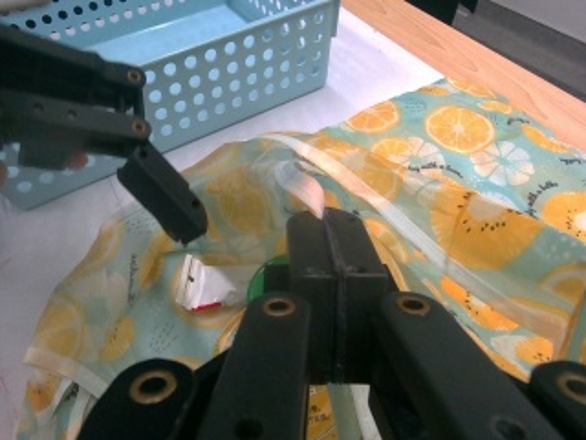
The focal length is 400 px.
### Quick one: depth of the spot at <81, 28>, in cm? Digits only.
39.4

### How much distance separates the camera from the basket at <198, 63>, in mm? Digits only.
268

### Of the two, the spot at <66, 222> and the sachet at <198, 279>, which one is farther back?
spot at <66, 222>

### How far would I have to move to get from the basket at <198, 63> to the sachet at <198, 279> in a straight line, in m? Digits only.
0.146

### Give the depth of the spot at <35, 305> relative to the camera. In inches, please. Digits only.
9.4

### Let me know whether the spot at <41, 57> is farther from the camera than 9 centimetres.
yes

